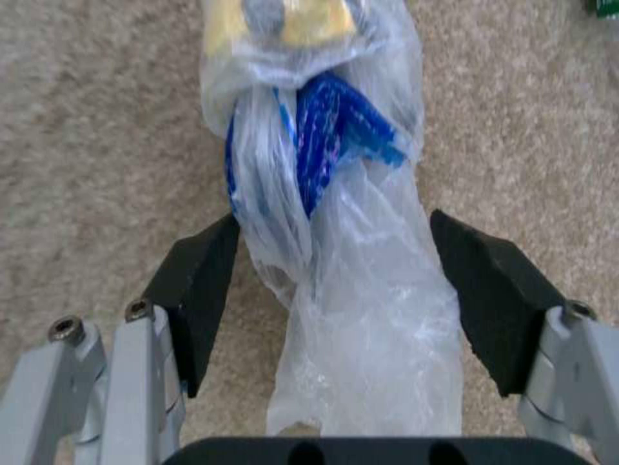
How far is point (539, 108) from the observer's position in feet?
0.543

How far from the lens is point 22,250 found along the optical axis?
0.116m

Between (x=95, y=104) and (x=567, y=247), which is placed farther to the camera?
(x=567, y=247)

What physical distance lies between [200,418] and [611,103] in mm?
255

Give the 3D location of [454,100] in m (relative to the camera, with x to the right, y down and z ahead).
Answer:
(0.073, -0.050, 0.154)

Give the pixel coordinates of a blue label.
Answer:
[316,142]

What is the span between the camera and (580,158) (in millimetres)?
173

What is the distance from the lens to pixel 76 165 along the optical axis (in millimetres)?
119

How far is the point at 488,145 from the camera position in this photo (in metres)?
0.159

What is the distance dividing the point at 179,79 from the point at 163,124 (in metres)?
0.015

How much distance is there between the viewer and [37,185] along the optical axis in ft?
0.382

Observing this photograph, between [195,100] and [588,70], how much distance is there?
0.212 metres

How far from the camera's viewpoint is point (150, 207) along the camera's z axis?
0.125m

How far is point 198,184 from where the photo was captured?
12.9 centimetres

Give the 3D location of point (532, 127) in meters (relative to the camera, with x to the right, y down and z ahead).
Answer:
(0.122, -0.043, 0.165)

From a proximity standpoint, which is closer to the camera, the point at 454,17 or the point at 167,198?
the point at 167,198

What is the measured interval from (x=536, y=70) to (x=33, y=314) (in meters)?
0.250

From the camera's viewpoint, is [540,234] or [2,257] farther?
[540,234]
